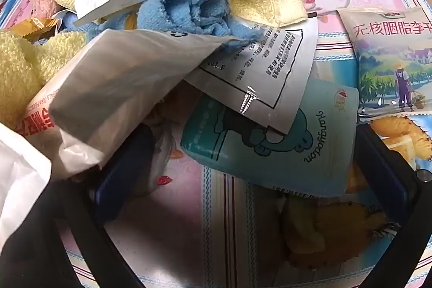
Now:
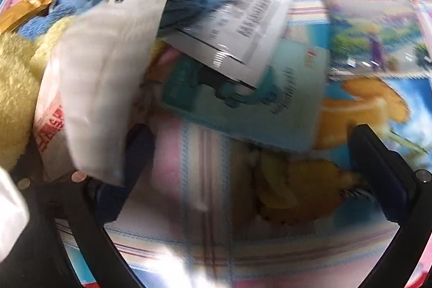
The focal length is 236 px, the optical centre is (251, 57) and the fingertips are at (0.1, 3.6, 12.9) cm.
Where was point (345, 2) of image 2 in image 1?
[371, 37]
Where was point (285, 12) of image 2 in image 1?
[314, 49]
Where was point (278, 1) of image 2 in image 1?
[304, 37]
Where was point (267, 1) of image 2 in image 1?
[292, 37]
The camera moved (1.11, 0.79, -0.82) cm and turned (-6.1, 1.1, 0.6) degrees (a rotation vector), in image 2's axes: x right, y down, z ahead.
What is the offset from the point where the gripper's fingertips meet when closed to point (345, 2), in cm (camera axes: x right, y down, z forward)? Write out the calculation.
In image 1: (371, 37)
Lens distortion: too large to triangulate
Estimated depth ≈ 13.5 cm
Right of the camera ≈ 5.8 cm
Down from the camera ≈ -3.4 cm
Offset = (right, down, depth) - fingertips = (5.8, -3.4, 13.5) - (0.1, 3.6, 12.9) = (5.7, -7.0, 0.6) cm
Would the fingertips close on that exact spot? no
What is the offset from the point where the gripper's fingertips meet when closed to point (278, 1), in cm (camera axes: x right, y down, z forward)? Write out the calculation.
In image 1: (304, 37)
Lens distortion: small
With the camera's turn undone = (304, 37) rotated by (6.1, -1.1, -0.6) degrees = (300, 11)
Disparity in x = 300 - 278 = 22 px
Pixels from centre = 300 - 251 = 49 px
Depth = (focal length * move right - pixels from centre * move ahead) / disparity = (236 * 1.11 - 49 * (-0.82)) / 22 = (261.96 - (-40.18)) / 22 = 302.14 / 22 = 13.7 cm
Right of the camera = (x - centre x) * depth / focal length = (278 - 251) * 13.7 / 236 = 1.6 cm
Down from the camera = (y - centre y) * depth / focal length = (1 - 57) * 13.7 / 236 = -3.3 cm
Offset = (right, down, depth) - fingertips = (1.6, -3.3, 13.7) - (0.1, 3.6, 12.9) = (1.5, -6.9, 0.8) cm
Would the fingertips close on that exact spot? no
